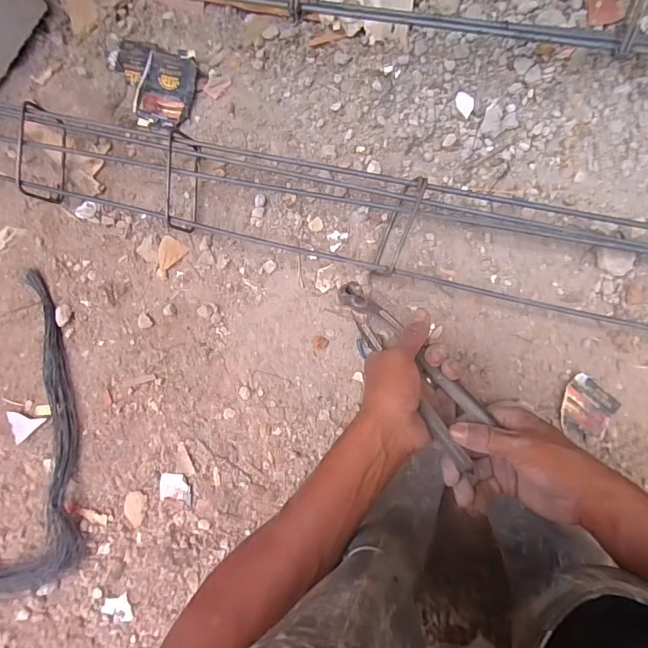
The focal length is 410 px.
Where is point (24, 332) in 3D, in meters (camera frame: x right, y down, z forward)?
(-0.434, 0.012, 0.596)

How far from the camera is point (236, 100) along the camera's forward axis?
56.1cm

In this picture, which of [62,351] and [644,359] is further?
[62,351]

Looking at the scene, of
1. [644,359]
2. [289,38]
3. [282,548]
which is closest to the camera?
[282,548]

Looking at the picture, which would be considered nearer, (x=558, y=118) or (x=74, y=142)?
(x=558, y=118)

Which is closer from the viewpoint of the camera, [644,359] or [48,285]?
[644,359]

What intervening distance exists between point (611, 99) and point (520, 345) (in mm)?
307

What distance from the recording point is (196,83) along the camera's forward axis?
56.2 centimetres

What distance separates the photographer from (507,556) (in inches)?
17.25

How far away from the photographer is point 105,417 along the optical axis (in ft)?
1.895

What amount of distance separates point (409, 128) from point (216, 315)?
35.0 centimetres

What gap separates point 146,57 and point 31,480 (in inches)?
24.31

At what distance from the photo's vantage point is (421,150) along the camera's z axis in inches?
20.53

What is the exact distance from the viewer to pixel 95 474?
578 millimetres

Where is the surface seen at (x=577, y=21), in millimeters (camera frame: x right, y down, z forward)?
(298, -355, 484)

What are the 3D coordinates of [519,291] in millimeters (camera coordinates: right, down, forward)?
(238, -39, 501)

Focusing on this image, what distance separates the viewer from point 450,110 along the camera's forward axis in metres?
0.513

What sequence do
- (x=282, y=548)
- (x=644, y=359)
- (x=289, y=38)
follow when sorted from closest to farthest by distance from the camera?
(x=282, y=548), (x=644, y=359), (x=289, y=38)

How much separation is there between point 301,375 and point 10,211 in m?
0.485

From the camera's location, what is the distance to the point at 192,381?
0.563 m

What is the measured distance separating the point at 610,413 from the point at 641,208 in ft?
0.798

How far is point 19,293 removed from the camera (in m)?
0.606

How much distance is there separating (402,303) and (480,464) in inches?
8.49
